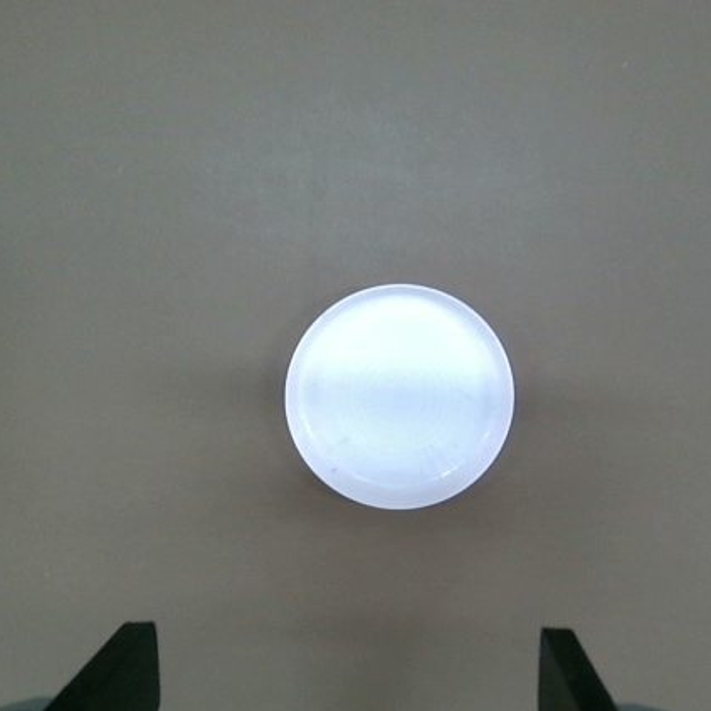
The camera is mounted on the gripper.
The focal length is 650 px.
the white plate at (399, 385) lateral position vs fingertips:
right: 0.016 meters
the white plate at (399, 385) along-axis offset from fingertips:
0.375 meters
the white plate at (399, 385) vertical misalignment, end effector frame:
up: 0.033 meters
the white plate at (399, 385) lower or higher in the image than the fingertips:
higher
